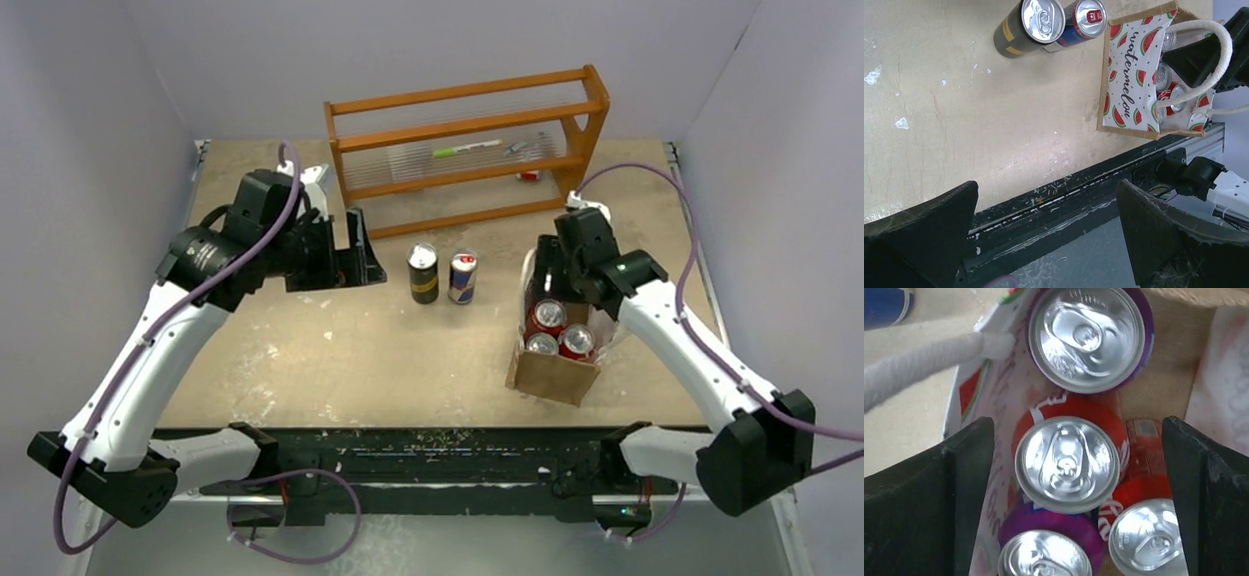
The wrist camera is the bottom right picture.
Question: I'm wondering whether the packed cans seen at (1067, 463) is less wide than 2.4 centimeters.
Answer: No

Question: At what distance from the camera does the packed cans seen at (1067, 463) appear (cm)?
Answer: 18

